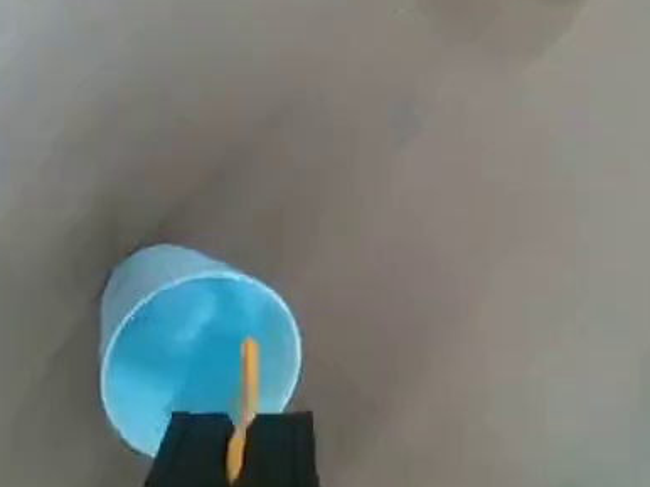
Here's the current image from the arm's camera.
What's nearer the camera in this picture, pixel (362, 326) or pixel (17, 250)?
Pixel (17, 250) sits closer.

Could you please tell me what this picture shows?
It shows a dark gripper holding a thin orange stick-like object over a light-blue cup on a plain brownish-grey surface.

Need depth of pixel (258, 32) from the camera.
30.6 cm, roughly.

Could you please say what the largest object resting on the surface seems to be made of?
Plastic, it seems.

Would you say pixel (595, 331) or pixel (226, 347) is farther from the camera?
pixel (595, 331)

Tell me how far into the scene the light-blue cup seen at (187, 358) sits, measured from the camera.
31.0 cm or so.

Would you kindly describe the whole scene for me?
A light-blue cup sits on a mostly bare brownish-grey surface, towards the lower left of the view. At the bottom edge, dark gripper jaws hold a thin orange stick-like object that overlaps the cup's opening. Soft shadows fall across the surface, and the picture is a little blurry.

